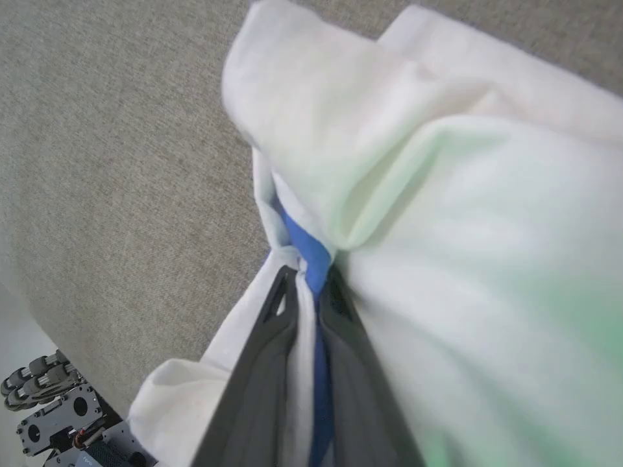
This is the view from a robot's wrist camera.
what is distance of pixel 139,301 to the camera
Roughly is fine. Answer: Around 136 millimetres.
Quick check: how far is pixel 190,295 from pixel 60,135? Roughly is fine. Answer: About 108 millimetres.
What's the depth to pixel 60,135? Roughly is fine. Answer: I'd estimate 155 millimetres.
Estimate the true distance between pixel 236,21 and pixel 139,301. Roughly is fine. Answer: Around 116 millimetres, point to point.
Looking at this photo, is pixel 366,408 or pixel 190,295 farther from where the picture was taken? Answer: Pixel 190,295 is the farther one.
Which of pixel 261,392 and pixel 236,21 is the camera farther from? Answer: Looks like pixel 236,21.
